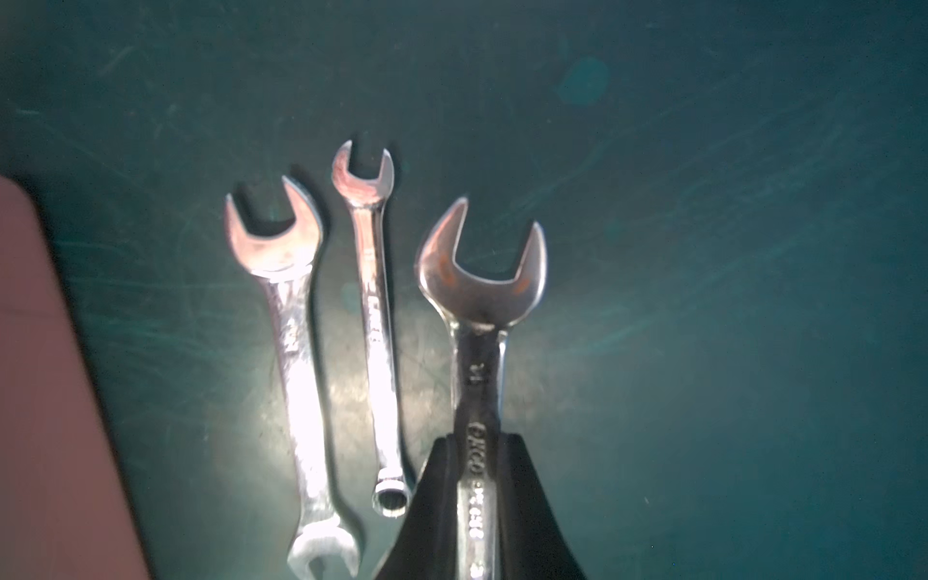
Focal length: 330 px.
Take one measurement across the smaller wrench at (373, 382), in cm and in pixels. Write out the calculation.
Physical span: about 13.9 cm
Opposite edges: (363, 179), (381, 514)
Span in pixels = sqrt((381 - 363)^2 + (514 - 179)^2) = 335 px
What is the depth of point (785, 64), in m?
0.125
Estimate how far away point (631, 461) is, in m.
0.155
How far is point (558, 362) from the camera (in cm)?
14.3
